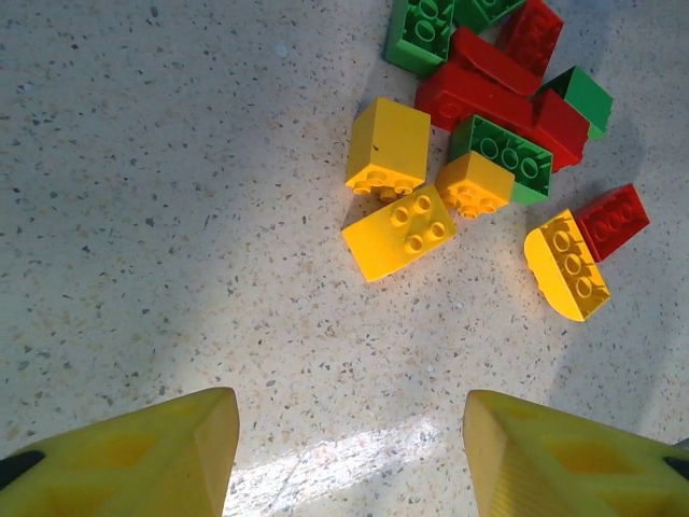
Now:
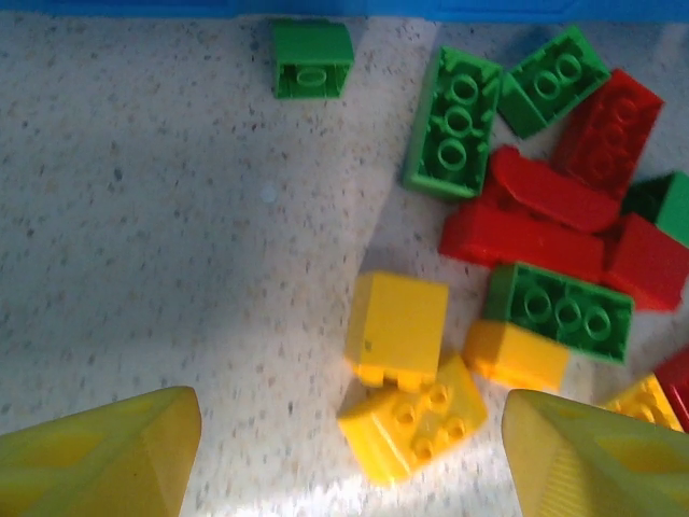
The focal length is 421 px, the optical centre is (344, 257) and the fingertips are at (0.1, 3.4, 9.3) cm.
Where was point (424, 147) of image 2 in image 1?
[406, 21]
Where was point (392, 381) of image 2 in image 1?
[384, 200]
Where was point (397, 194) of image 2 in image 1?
[380, 66]
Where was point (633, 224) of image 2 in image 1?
[550, 96]
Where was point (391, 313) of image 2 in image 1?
[391, 128]
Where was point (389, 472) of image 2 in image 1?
[386, 268]
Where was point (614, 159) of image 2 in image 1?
[534, 57]
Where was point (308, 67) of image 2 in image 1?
out of view
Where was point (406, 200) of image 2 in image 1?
[387, 72]
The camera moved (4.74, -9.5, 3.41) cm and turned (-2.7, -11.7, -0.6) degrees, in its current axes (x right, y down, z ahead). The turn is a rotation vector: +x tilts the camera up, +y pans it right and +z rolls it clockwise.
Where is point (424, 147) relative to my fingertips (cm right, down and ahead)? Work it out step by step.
Match in image 1: (406, 21)
Lens distortion: small
Without the rotation = (406, 21) rotated by (2.7, 11.7, 0.6) degrees = (504, -19)
Shift in y = -19 - 147 = -166 px
Pixels from centre = -19 - 257 = -276 px
Depth = (focal length × move down - pixels from centre × move ahead) / shift = (421 × (-9.5) - (-276) × 3.41) / (-166) = (-3999.5 - (-941.16)) / (-166) = -3058.34 / (-166) = 18.4 cm
Right of the camera = (x - centre x) × depth / focal length = (424 - 344) × 18.4 / 421 = 3.5 cm
Down from the camera = (y - centre y) × depth / focal length = (147 - 257) × 18.4 / 421 = -4.8 cm
From the fingertips = (right, down, depth) - fingertips = (3.5, -4.8, 18.4) - (0.1, 3.4, 9.3) = (3.4, -8.2, 9.1) cm
Would closing now pinch that exact spot? no
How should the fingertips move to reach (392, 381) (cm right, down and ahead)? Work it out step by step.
Match in image 1: (384, 200)
Lens distortion: small
Without the rotation = (384, 200) rotated by (2.7, 11.7, 0.6) degrees = (475, 178)
Shift in y = 178 - 381 = -203 px
Pixels from centre = 178 - 257 = -79 px
Depth = (focal length × move down - pixels from centre × move ahead) / shift = (421 × (-9.5) - (-79) × 3.41) / (-203) = (-3999.5 - (-269.39)) / (-203) = -3730.11 / (-203) = 18.4 cm
Right of the camera = (x - centre x) × depth / focal length = (392 - 344) × 18.4 / 421 = 2.1 cm
Down from the camera = (y - centre y) × depth / focal length = (381 - 257) × 18.4 / 421 = 5.4 cm
From the fingertips = (right, down, depth) - fingertips = (2.1, 5.4, 18.4) - (0.1, 3.4, 9.3) = (2.0, 2.0, 9.1) cm
Would closing now pinch that exact spot? no
